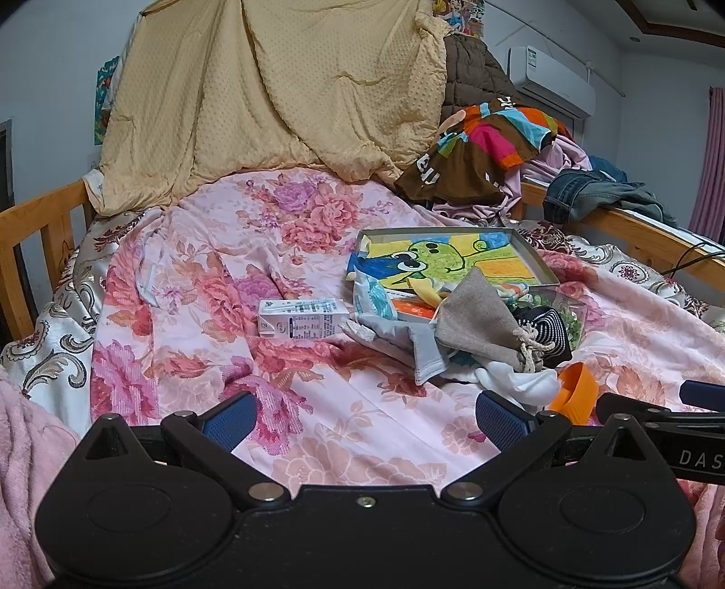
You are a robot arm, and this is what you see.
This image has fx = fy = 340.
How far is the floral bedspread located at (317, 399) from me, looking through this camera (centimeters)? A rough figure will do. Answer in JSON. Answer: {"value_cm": 29}
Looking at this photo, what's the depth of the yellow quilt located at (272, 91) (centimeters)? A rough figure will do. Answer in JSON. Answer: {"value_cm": 94}
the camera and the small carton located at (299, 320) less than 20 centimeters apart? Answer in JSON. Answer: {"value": false}
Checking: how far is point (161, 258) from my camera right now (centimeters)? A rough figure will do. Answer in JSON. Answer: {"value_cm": 38}
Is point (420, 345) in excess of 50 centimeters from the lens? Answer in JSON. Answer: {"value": false}
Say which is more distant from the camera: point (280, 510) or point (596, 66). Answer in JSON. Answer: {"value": "point (596, 66)"}
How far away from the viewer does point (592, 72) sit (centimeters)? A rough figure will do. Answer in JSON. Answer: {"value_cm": 170}
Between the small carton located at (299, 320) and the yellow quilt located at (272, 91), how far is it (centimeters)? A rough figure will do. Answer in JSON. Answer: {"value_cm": 96}
